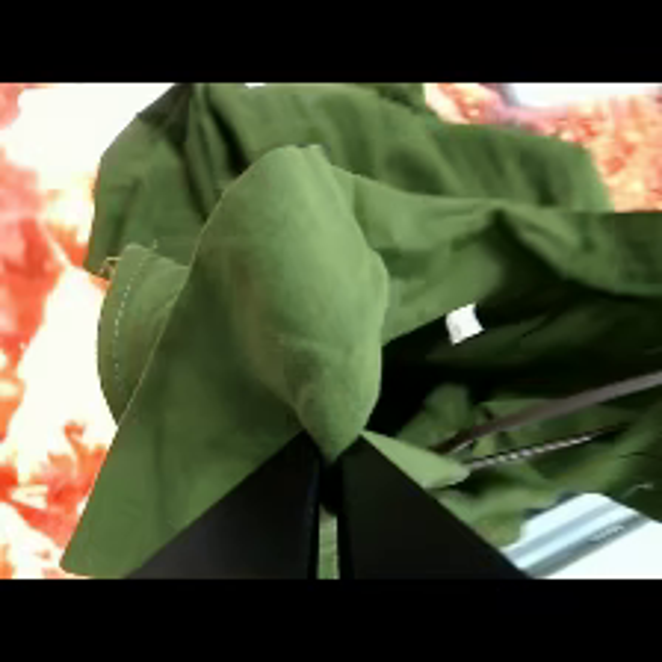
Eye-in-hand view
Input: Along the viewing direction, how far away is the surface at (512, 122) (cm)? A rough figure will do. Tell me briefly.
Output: I'd estimate 57 cm.
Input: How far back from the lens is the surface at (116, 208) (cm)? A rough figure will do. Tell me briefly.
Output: Roughly 42 cm.
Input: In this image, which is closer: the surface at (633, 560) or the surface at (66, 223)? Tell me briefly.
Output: Going with the surface at (66, 223).
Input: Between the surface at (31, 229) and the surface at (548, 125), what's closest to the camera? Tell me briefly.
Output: The surface at (31, 229), by the look of it.
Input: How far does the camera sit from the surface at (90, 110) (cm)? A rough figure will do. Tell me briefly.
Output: Somewhere near 44 cm.
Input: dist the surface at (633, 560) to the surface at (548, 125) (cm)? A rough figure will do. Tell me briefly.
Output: Approximately 37 cm.
